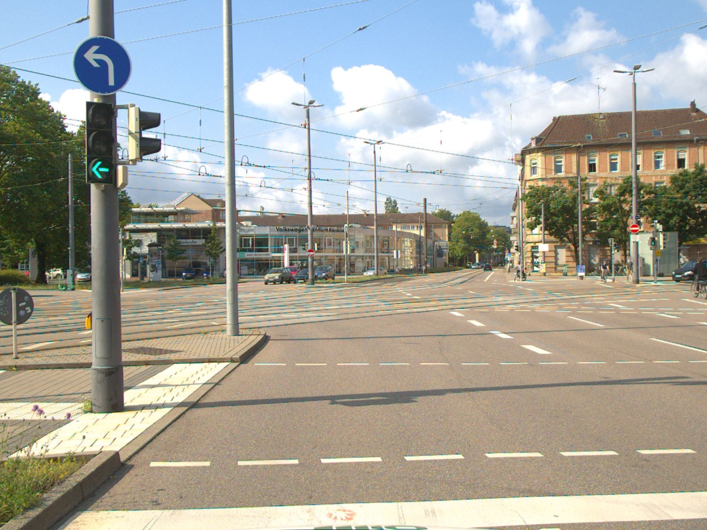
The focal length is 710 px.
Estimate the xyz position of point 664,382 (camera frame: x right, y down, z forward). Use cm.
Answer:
(437, 157, 1016)

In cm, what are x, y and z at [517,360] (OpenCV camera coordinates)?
(287, 159, 1257)

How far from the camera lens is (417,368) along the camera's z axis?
11.3 meters

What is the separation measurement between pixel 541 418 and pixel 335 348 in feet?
22.5

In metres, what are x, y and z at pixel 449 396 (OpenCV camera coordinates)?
(1.17, 1.53, 8.73)

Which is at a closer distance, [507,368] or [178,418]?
[178,418]

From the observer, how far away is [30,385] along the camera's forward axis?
9.64 metres

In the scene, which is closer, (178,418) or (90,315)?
(178,418)

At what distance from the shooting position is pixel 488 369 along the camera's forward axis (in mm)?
11374

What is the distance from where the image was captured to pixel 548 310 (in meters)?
24.9

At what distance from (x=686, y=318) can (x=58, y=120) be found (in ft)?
241

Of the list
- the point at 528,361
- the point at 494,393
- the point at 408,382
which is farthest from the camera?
the point at 528,361

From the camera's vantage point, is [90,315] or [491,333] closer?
[491,333]

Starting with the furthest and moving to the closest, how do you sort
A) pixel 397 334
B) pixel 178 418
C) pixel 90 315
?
pixel 90 315
pixel 397 334
pixel 178 418

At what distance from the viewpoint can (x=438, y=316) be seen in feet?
71.5

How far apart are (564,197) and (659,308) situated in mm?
56166

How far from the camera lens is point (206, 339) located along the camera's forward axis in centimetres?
1428

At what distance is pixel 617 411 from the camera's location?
8091 millimetres

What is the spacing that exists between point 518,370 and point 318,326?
8.29 metres

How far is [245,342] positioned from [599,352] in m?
6.78

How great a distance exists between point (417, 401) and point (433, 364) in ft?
11.3

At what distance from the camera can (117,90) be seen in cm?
781

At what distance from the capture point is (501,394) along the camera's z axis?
9078 mm
